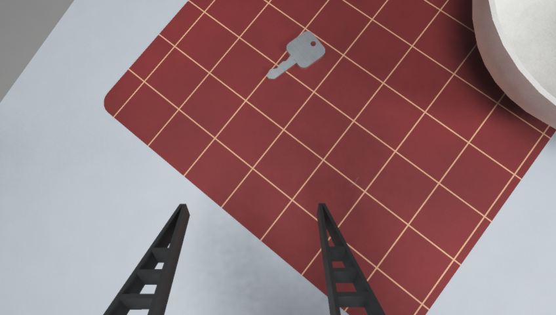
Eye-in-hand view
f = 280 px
1. What's the distance from the claw tips to the key at (299, 54)?
5.1 in.
2. What's the distance from the claw tips to the spot at pixel (474, 207)?
6.1 in.
3. What's the distance from the claw tips to the spot at pixel (418, 149)?
5.2 in.
